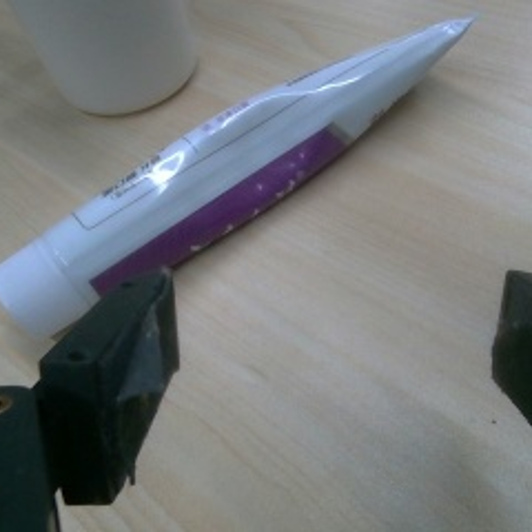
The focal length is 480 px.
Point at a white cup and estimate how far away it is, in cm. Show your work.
Location: (114, 45)
Edge pixels: (41, 57), (193, 57)
Size in the image = 193 − 41 = 152 px
Real size ≈ 6.6 cm
Distance = focal length × real size ÷ size in the image = 480 × 6.6 ÷ 152 = 20.8 cm
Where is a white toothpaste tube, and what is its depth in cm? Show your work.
Location: (242, 160)
Edge pixels: (211, 121), (265, 209)
Size in the image = √((265 − 211)² + (209 − 121)²) = 103 px
Real size ≈ 3.5 cm
Distance = focal length × real size ÷ size in the image = 480 × 3.5 ÷ 103 = 16.3 cm
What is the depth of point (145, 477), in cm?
12.9
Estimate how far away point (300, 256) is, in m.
0.17
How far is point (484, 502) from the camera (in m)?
0.12
